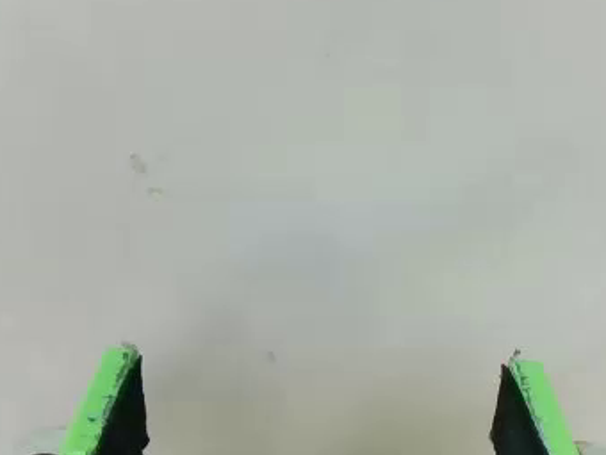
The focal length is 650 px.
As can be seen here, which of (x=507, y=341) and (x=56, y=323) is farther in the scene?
(x=56, y=323)

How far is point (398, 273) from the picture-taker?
0.239 m

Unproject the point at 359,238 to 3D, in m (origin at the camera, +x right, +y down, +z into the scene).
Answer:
(0.021, 0.004, 0.241)

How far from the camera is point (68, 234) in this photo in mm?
256

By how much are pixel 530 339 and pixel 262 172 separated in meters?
0.120

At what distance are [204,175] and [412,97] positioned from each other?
87 mm

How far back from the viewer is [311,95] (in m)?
0.248

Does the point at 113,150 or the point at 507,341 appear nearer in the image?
the point at 507,341

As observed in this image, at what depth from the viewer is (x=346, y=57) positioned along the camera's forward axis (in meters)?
0.247

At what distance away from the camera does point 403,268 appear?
0.783 ft

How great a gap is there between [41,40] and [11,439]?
6.99 inches

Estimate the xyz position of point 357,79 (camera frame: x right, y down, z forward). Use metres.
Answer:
(0.021, -0.057, 0.246)

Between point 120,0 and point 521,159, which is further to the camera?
point 120,0

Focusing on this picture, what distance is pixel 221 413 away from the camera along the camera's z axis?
0.243 meters

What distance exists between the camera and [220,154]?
0.821 ft

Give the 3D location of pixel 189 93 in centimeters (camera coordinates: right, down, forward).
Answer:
(-4.5, -5.4, 25.4)

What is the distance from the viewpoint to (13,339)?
0.840ft

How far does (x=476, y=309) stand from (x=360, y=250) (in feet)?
0.160

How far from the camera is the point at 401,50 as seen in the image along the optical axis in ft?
0.802

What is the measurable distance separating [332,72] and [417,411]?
0.134m

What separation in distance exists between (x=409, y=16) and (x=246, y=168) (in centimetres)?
8.8
